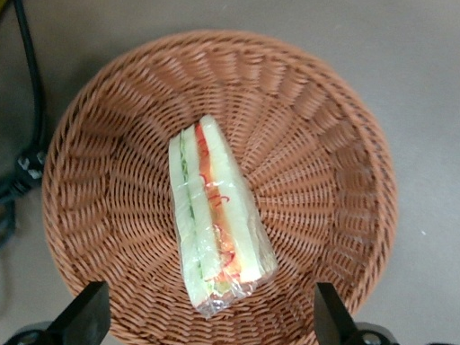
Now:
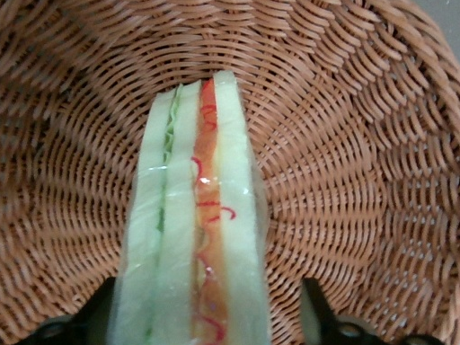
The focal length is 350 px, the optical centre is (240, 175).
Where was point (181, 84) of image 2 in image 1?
[182, 130]
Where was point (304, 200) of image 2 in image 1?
[277, 180]
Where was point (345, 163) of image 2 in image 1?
[298, 149]
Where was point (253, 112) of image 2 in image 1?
[231, 134]
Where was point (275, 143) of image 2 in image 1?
[249, 149]
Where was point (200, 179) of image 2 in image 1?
[206, 185]
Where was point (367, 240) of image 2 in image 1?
[327, 194]
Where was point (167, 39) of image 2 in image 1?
[166, 103]
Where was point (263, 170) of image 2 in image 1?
[247, 168]
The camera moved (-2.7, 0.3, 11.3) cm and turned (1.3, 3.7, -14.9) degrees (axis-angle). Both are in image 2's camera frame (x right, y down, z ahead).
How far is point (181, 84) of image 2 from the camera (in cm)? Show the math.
Match in image 1: (182, 130)
Lens distortion: small
Corrected for the turn = (182, 130) rotated by (-1.3, -3.7, 14.9) degrees = (172, 121)
Disparity in y = 121 − 84 = 37 px
Pixels from centre = 121 − 175 = -54 px
Depth = (focal length × move down − pixels from centre × move ahead) ÷ disparity = (350 × 0.3 − (-54) × 11.3) ÷ 37 = (105 − (-610.2)) ÷ 37 = 715.2 ÷ 37 = 19.3 cm
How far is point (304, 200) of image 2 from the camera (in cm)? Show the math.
Match in image 1: (277, 180)
Lens distortion: small
Corrected for the turn = (277, 180) rotated by (-1.3, -3.7, 14.9) degrees = (251, 194)
Disparity in x = 251 − 304 = -53 px
Pixels from centre = 251 − 240 = 11 px
Depth = (focal length × move right − pixels from centre × move ahead) ÷ disparity = (350 × (-2.7) − 11 × 11.3) ÷ (-53) = (-945 − 124.3) ÷ (-53) = -1069.3 ÷ (-53) = 20.2 cm
